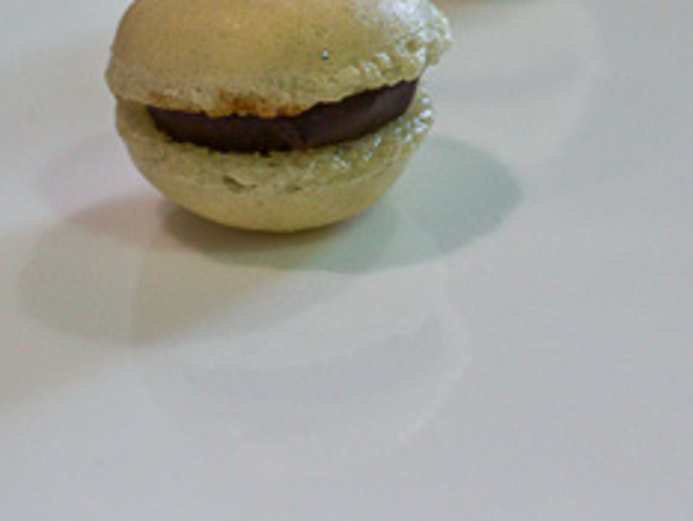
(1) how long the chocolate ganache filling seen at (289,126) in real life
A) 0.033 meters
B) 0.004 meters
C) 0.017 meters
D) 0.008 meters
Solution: A
